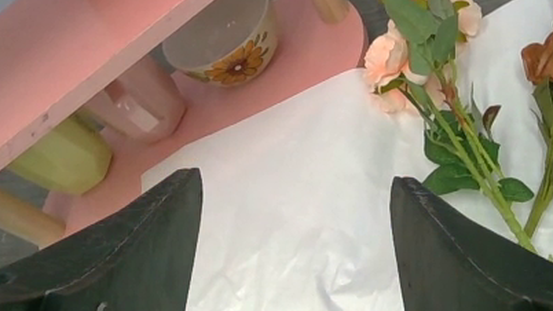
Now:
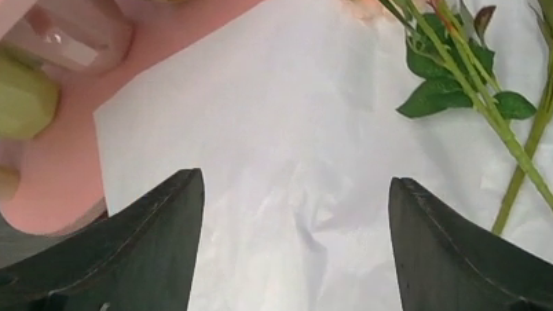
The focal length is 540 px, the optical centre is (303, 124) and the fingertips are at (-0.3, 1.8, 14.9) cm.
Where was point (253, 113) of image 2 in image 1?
[286, 185]
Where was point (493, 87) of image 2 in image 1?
[497, 174]
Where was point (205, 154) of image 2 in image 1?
[239, 218]
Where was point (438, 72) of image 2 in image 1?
[450, 160]
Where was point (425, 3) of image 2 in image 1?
[443, 101]
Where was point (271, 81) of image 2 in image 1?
[304, 159]
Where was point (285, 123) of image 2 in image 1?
[314, 196]
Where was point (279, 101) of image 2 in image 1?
[310, 176]
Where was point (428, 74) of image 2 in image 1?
[442, 161]
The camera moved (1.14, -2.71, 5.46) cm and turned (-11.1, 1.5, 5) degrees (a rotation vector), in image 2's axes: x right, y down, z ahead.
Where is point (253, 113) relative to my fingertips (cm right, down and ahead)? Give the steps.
Match in image 1: (286, 185)
Lens distortion: small
Corrected for the turn = (286, 185) rotated by (11.1, -1.5, -5) degrees = (273, 82)
Disparity in y = 82 - 113 = -31 px
Pixels from centre = 82 - 124 = -42 px
Depth = (focal length * move down - pixels from centre * move ahead) / disparity = (540 * (-2.71) - (-42) * 5.46) / (-31) = (-1463.4 - (-229.32)) / (-31) = -1234.08 / (-31) = 39.8 cm
Right of the camera = (x - centre x) * depth / focal length = (253 - 303) * 39.8 / 540 = -3.7 cm
Down from the camera = (y - centre y) * depth / focal length = (113 - 124) * 39.8 / 540 = -0.8 cm
Offset = (right, down, depth) - fingertips = (-3.7, -0.8, 39.8) - (-0.3, 1.8, 14.9) = (-3.4, -2.6, 24.9) cm
Between the fingers? no
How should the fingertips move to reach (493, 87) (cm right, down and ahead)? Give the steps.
Match in image 1: (497, 174)
Lens distortion: small
Corrected for the turn = (497, 174) rotated by (11.1, -1.5, -5) degrees = (481, 53)
Disparity in y = 53 - 87 = -34 px
Pixels from centre = 53 - 124 = -71 px
Depth = (focal length * move down - pixels from centre * move ahead) / disparity = (540 * (-2.71) - (-71) * 5.46) / (-34) = (-1463.4 - (-387.66)) / (-34) = -1075.74 / (-34) = 31.6 cm
Right of the camera = (x - centre x) * depth / focal length = (493 - 303) * 31.6 / 540 = 11.1 cm
Down from the camera = (y - centre y) * depth / focal length = (87 - 124) * 31.6 / 540 = -2.2 cm
Offset = (right, down, depth) - fingertips = (11.1, -2.2, 31.6) - (-0.3, 1.8, 14.9) = (11.4, -4.0, 16.7) cm
Between the fingers? no
